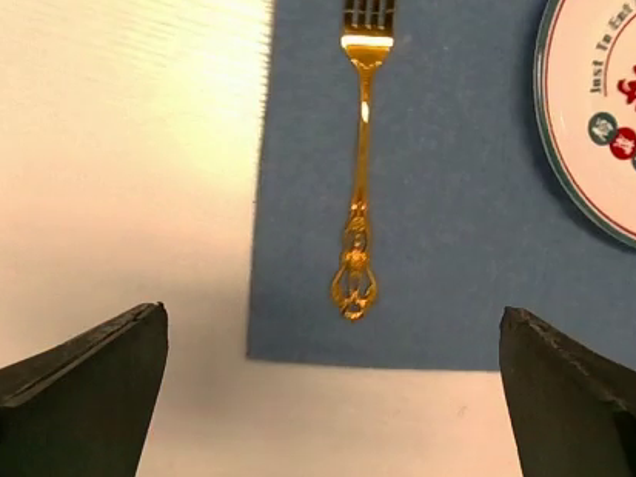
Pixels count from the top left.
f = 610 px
At which pixel can you see the fork, and how far away, in inches?
(x=365, y=123), 12.9 inches
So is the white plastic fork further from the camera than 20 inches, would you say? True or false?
I can't answer that: there isn't a white plastic fork in the photo.
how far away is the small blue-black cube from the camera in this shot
I can't spot any small blue-black cube.
